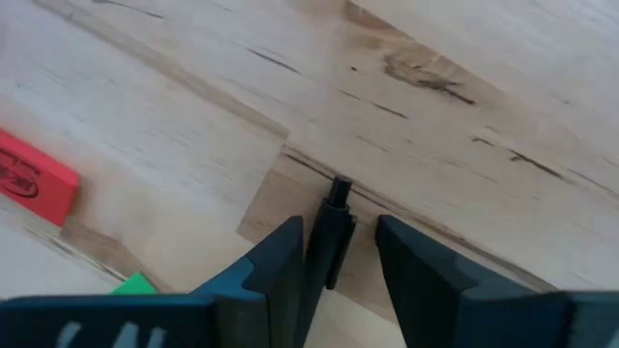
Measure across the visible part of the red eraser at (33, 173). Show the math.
True size ~ 2.2 cm
Edges: (17, 202), (45, 153)
Apparent size = sqrt((45 - 17)**2 + (202 - 153)**2) = 56 px
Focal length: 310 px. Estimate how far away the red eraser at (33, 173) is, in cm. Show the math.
Depth = focal length * true size / apparent size = 310 * 2.2 / 56 = 12.2 cm
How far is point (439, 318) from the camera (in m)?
0.065
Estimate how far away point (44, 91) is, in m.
0.113
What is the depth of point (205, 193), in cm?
11.5
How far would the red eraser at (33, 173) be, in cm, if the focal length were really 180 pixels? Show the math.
Depth = focal length * true size / apparent size = 180 * 2.2 / 56 = 7.1 cm
